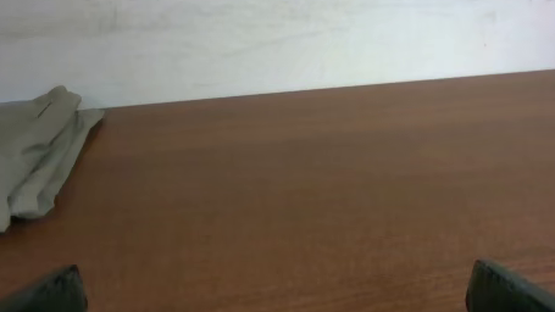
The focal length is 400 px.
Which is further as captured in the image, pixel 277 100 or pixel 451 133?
pixel 277 100

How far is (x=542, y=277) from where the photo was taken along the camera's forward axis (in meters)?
0.303

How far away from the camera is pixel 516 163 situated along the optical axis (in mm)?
432

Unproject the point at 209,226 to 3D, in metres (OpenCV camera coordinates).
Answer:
(-0.064, 0.066, 0.376)

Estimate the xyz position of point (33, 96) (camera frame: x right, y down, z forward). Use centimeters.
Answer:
(-37.4, -9.1, 60.3)

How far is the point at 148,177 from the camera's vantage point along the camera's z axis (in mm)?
453

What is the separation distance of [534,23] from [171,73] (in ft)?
1.910

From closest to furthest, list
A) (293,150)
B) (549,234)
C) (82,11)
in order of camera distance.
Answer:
1. (549,234)
2. (293,150)
3. (82,11)

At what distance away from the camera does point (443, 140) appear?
0.483 meters

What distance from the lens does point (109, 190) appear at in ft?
1.425

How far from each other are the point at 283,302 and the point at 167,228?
0.139 meters

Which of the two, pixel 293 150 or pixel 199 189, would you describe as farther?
pixel 293 150

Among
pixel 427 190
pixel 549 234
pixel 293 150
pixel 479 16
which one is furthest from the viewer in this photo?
pixel 479 16

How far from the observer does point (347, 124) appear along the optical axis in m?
0.532

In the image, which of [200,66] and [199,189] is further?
[200,66]

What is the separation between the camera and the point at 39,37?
1.826 feet

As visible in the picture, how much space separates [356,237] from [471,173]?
16.3 centimetres

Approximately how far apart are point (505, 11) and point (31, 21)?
70.4cm

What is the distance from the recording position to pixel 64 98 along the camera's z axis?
57.3 centimetres

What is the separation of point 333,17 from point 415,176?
28.7cm

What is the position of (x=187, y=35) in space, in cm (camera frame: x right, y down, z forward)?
(-13.3, -17.7, 57.8)

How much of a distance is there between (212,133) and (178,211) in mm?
162

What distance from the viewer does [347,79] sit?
2.095 feet
